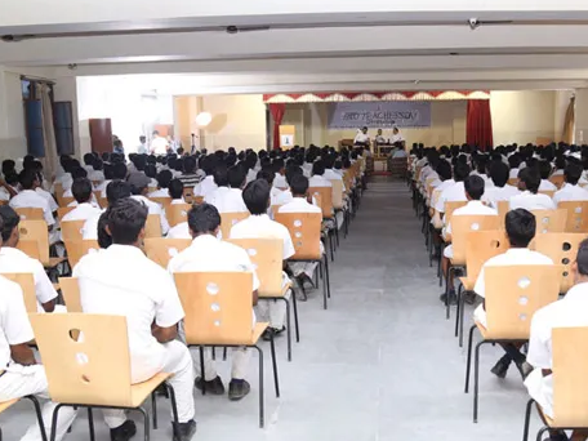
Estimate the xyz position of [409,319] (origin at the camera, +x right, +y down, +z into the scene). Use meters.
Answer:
(0.88, 0.75, 5.52)

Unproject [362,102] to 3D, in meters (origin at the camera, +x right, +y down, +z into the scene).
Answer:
(2.36, -4.01, 24.84)

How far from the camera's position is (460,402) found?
3830mm

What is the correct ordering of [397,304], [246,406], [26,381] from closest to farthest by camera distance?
[26,381] < [246,406] < [397,304]

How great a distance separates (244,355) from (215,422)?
0.43 m

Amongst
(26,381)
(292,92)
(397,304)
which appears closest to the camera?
(26,381)

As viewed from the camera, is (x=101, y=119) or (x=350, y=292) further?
(x=101, y=119)

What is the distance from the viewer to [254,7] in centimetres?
780

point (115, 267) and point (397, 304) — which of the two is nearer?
point (115, 267)

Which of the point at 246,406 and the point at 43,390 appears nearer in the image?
the point at 43,390

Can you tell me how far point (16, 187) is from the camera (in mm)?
9637

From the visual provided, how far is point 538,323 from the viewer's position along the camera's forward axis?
111 inches

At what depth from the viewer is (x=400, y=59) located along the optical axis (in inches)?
552

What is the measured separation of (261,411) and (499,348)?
1880 mm

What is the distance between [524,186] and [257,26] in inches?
201

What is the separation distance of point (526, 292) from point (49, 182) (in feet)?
42.6

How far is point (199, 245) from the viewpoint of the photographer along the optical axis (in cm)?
393

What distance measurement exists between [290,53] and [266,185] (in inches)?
259

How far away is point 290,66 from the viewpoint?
14.5 m

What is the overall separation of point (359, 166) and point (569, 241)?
13218 mm

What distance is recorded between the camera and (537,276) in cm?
338

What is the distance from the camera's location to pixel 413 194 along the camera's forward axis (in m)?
14.0

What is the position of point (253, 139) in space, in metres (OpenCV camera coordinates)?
(-1.35, -2.74, 25.17)
